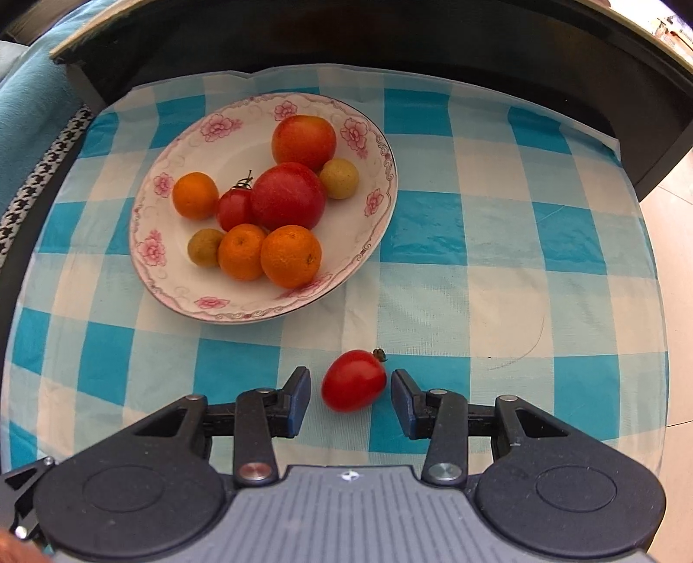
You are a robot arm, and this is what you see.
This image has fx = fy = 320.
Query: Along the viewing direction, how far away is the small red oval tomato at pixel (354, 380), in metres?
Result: 0.136 m
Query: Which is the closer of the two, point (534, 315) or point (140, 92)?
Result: point (534, 315)
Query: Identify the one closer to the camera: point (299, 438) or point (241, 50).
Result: point (299, 438)
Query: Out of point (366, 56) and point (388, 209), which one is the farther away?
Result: point (366, 56)
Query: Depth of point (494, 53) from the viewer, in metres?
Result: 0.178 m
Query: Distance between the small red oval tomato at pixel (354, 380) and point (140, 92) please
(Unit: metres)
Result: 0.333 m
